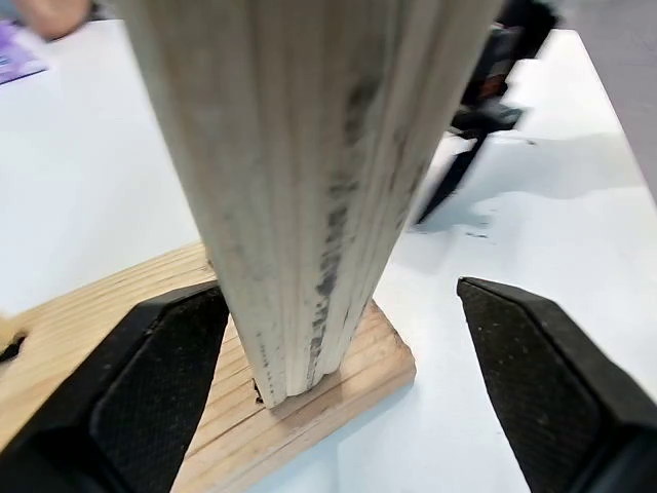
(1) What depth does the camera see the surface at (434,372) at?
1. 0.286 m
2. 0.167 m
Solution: 2. 0.167 m
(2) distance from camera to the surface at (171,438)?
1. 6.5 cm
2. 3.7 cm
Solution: 1. 6.5 cm
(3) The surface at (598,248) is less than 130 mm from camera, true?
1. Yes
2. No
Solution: 2. No
